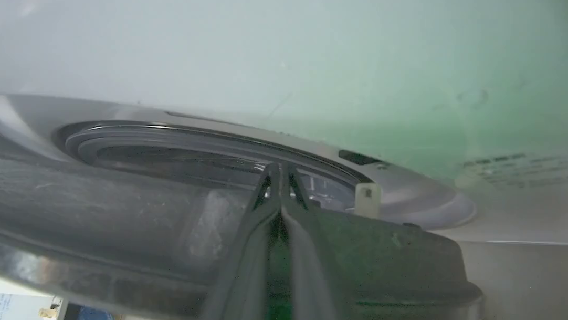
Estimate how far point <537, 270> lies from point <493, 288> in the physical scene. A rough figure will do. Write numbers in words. Three inches.
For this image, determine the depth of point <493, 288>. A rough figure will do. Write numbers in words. Seventeen inches.
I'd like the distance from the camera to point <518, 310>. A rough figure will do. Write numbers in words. Sixteen inches.
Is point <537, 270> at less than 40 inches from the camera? Yes.
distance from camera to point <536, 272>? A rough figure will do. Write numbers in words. Fifteen inches.
